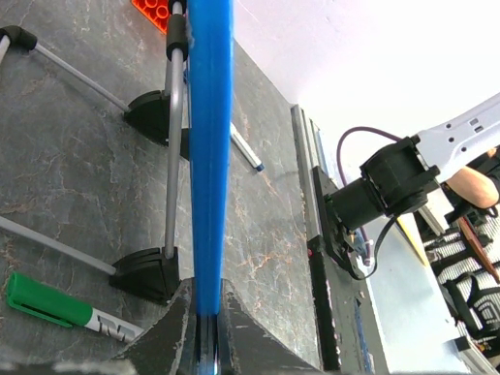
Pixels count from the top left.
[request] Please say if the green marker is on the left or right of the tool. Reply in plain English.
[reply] Compared with the jaws, the green marker is off to the left.
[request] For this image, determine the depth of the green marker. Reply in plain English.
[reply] The green marker appears at a camera distance of 19.0cm.
